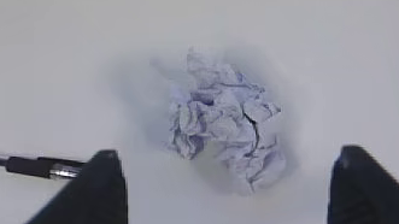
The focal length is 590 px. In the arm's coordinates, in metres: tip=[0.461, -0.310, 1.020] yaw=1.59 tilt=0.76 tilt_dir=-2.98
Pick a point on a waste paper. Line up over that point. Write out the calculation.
Waste paper: at (224, 118)
Spot straight below the gripper: (270, 214)
Error right in the image ≈ -0.022 m
Error up in the image ≈ 0.051 m
Image right, in the arm's axes = (cos(yaw), sin(yaw)) = (cos(1.59), sin(1.59)) = (-0.019, 1.000)
Image up, in the arm's axes = (-sin(yaw), cos(yaw)) = (-1.000, -0.019)
Move = error right × image right + error up × image up = -0.022 × (-0.019, 1.000) + 0.051 × (-1.000, -0.019) = (-0.051, -0.023) m
New position = tip + move = (0.461, -0.310) + (-0.051, -0.023) = (0.410, -0.333) m
Distance to move = √((-0.051)² + (-0.023)²) = 0.056 m
Lined up before the move (within 0.02 m)? 0.056 ≥ 0.02, so no
